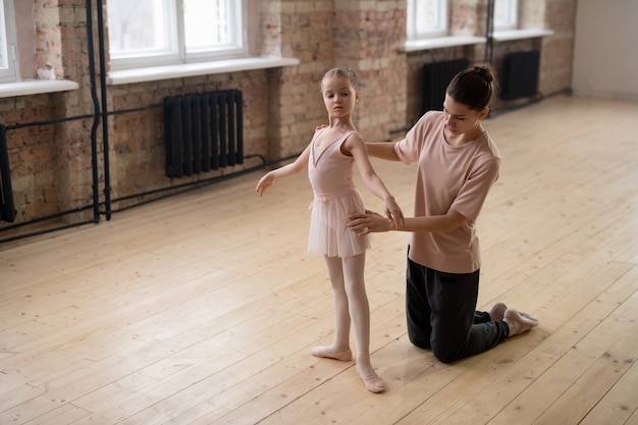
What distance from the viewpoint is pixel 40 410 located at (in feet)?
9.84

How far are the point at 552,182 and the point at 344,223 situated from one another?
4006 mm

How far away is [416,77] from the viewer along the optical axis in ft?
29.0

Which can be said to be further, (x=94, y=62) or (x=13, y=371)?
(x=94, y=62)

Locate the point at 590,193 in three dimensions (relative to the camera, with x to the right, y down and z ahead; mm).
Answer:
(2096, -149, 6305)

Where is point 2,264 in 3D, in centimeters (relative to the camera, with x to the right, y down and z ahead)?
(-179, 29, 462)

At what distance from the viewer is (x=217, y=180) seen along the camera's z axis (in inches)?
258

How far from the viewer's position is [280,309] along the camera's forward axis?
156 inches

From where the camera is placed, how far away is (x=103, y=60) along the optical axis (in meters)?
5.34

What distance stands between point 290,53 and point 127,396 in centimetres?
446

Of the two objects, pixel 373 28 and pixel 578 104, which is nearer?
pixel 373 28

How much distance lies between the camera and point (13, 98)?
5051 mm

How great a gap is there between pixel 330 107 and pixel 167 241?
2.37 meters

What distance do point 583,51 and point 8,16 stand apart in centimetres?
878

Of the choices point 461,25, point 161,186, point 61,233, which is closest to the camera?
point 61,233

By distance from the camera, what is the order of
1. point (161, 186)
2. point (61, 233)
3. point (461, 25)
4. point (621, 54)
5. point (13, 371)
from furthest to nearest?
point (621, 54), point (461, 25), point (161, 186), point (61, 233), point (13, 371)

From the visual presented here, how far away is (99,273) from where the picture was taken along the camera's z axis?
14.7ft

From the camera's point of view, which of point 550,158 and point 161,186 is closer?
point 161,186

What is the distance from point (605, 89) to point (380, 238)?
25.0 ft

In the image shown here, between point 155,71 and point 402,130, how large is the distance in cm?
333

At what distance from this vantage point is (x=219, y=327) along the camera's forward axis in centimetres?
376

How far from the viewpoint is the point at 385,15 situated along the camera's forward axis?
7723mm

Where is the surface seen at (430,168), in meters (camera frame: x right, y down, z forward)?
(0.43, -0.17, 3.18)
